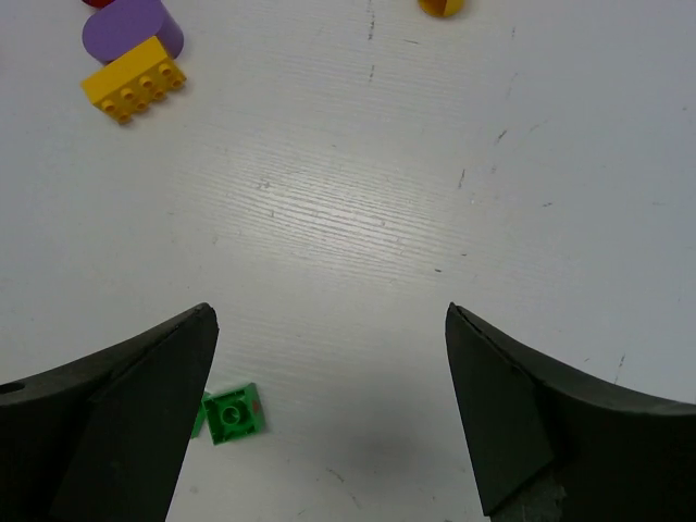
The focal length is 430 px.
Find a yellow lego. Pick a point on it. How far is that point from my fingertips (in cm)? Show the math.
Where the fingertips would meet: at (330, 315), depth ≈ 14.9 cm
Yellow lego: at (122, 89), depth ≈ 29.8 cm
Ahead = object depth − fingertip depth = 29.8 − 14.9 = 14.9 cm
Right of the fingertips ≈ -15.3 cm
Down from the fingertips ≈ -14.2 cm
Distance = √(ahead² + right² + down²) = √(14.9² + (-15.3)² + (-14.2)²) = 25.6 cm
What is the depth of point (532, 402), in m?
0.082
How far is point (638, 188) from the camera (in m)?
0.303
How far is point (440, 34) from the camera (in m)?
0.318
